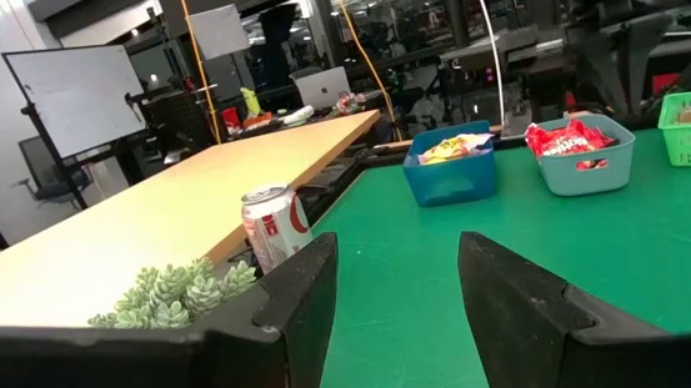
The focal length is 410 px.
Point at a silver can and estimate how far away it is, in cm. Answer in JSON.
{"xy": [275, 218], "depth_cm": 42.0}
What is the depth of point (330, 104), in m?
2.345
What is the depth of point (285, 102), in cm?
300.8
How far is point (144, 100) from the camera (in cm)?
224.7
